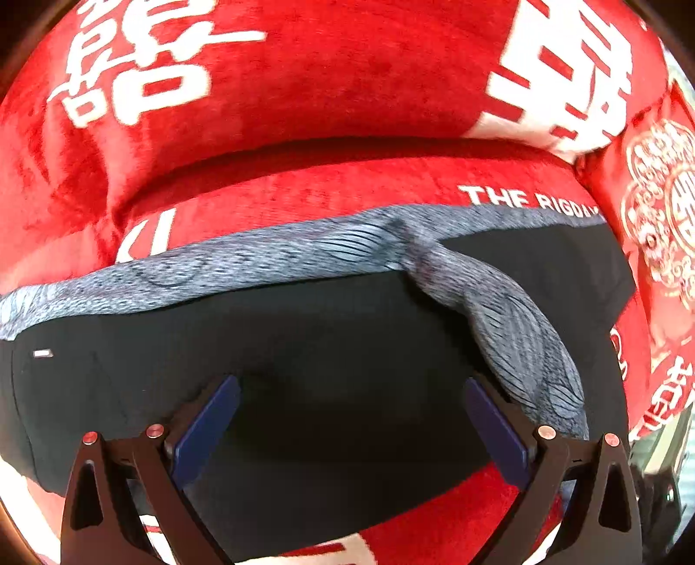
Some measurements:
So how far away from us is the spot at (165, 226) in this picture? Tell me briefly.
Maybe 0.176 meters.
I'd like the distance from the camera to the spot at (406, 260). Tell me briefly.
Estimated at 0.154 meters.
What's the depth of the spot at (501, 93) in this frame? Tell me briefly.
Maybe 0.149 meters.
